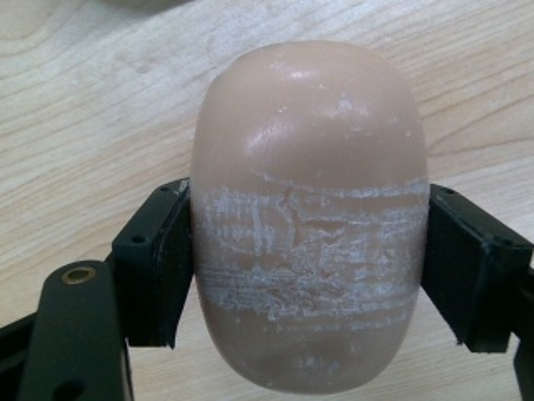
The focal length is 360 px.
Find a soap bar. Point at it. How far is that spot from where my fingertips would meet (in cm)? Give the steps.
Where the fingertips would meet: at (296, 224), depth ≈ 11.4 cm
Soap bar: at (311, 187), depth ≈ 7.7 cm
Ahead = object depth − fingertip depth = 7.7 − 11.4 = -3.7 cm
Right of the fingertips ≈ 0.0 cm
Down from the fingertips ≈ -1.0 cm
Distance = √(ahead² + right² + down²) = √((-3.7)² + 0.0² + (-1.0)²) = 3.8 cm
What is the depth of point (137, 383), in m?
0.167
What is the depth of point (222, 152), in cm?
8.0
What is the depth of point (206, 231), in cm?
8.5
